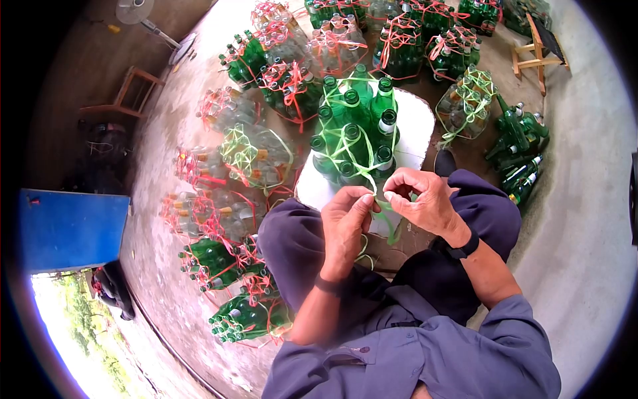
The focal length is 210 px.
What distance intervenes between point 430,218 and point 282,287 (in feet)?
0.959

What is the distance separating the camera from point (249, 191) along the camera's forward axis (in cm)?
92.5

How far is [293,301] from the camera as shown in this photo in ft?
1.236

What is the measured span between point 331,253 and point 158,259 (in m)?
1.634

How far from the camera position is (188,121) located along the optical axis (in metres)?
1.087

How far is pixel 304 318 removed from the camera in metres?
0.327

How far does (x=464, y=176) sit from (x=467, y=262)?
0.880 feet

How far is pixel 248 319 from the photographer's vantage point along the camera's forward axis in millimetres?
714

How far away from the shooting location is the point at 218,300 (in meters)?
0.935

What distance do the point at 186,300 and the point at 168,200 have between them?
751mm

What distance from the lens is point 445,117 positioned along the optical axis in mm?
643

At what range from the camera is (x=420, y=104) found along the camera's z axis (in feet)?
1.821

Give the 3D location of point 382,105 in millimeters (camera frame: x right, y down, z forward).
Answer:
(115, -217, 428)

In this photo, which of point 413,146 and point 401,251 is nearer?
point 413,146

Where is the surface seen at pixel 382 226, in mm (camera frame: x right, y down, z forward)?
(215, 117, 871)

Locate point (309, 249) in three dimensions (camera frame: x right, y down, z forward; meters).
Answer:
(-0.041, 0.089, 0.354)

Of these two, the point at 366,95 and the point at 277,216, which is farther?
the point at 366,95

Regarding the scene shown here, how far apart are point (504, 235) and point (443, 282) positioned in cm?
17.1

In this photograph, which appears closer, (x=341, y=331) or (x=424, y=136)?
(x=341, y=331)

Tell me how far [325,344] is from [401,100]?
2.227 ft

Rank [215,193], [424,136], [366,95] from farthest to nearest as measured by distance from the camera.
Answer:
[215,193], [424,136], [366,95]

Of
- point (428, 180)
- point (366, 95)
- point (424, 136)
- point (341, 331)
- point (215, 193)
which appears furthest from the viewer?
point (215, 193)

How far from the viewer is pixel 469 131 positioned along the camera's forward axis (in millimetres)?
606
